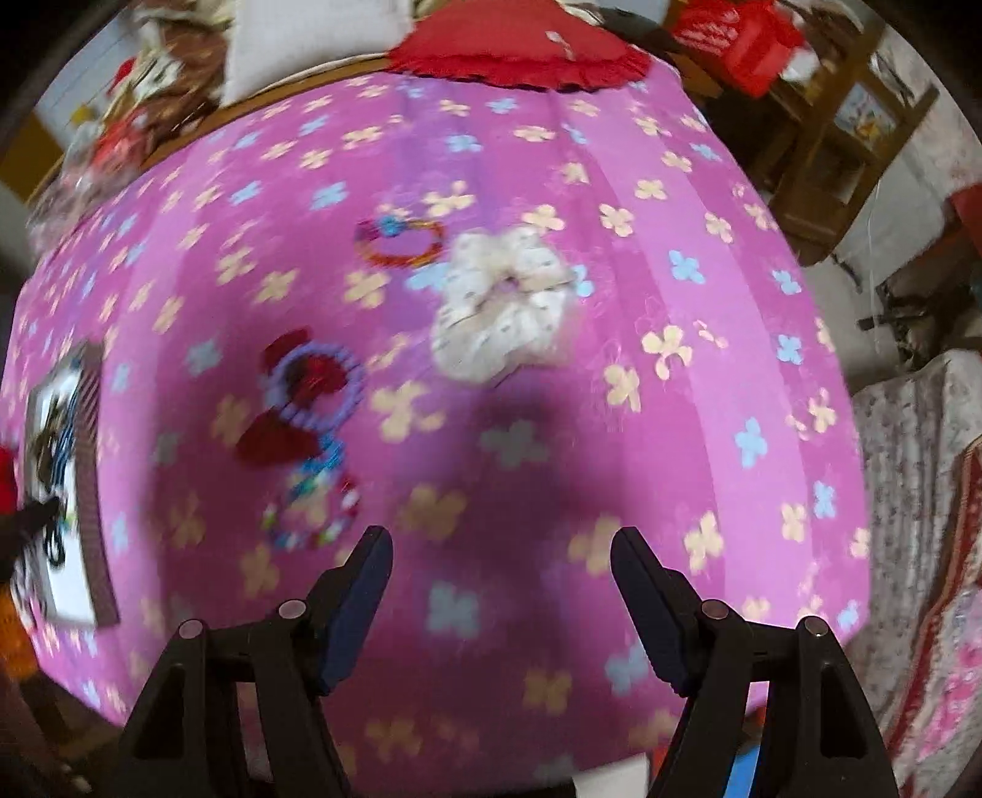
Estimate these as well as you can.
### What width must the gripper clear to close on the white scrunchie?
~9.1 centimetres

